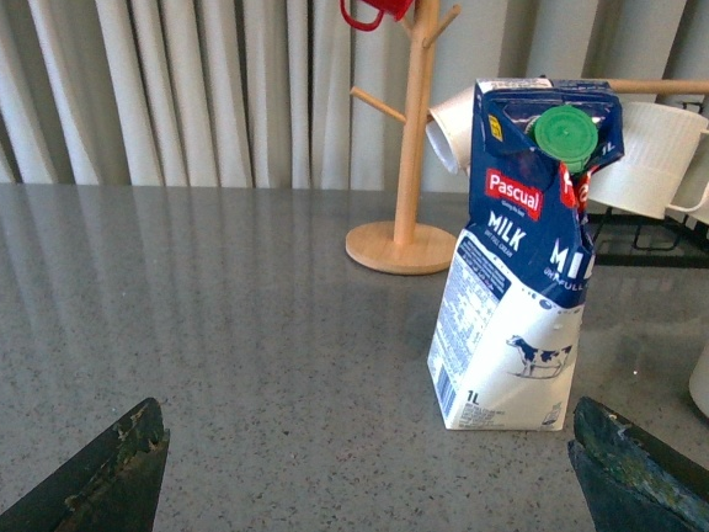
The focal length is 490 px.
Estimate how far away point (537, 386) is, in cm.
27.4
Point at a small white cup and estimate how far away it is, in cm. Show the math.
Pixel: (641, 182)
Edges: (643, 214), (672, 107)
Apparent size = sqrt((672 - 643)^2 + (214 - 107)^2) = 111 px
Actual size ≈ 9.8 cm
Depth = focal length * actual size / apparent size = 490 * 9.8 / 111 = 43.3 cm
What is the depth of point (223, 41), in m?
0.65
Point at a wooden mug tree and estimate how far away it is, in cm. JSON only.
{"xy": [409, 248], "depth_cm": 53.5}
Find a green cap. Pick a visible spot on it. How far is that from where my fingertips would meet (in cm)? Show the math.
Where the fingertips would meet: pixel (358, 405), depth ≈ 10.2 cm
Green cap: pixel (565, 131), depth ≈ 23.0 cm
Ahead = object depth - fingertip depth = 23.0 - 10.2 = 12.8 cm
Right of the fingertips ≈ 10.9 cm
Down from the fingertips ≈ -10.2 cm
Total distance = sqrt(ahead^2 + right^2 + down^2) = sqrt(12.8^2 + 10.9^2 + (-10.2)^2) = 19.7 cm
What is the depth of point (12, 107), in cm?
71.3
